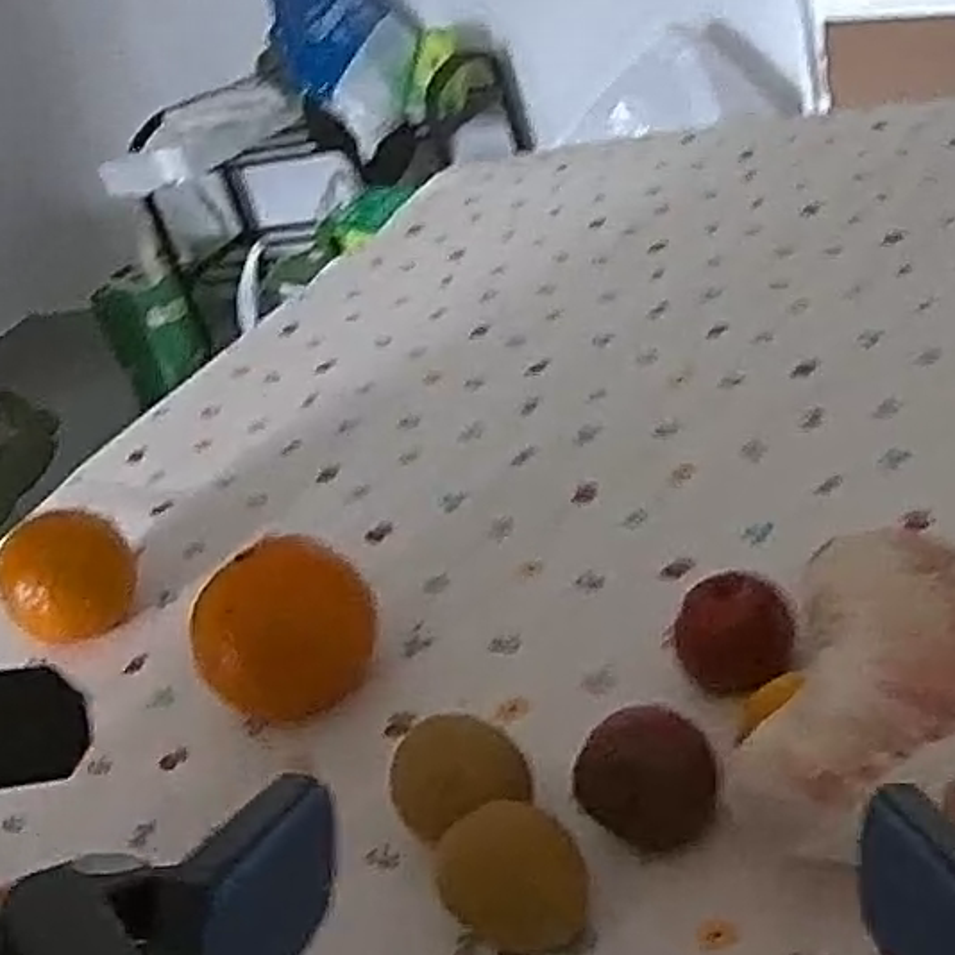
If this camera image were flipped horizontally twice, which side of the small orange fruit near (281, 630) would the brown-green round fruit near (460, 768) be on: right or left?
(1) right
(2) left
(1) right
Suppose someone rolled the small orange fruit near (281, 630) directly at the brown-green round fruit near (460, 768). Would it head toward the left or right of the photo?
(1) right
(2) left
(1) right
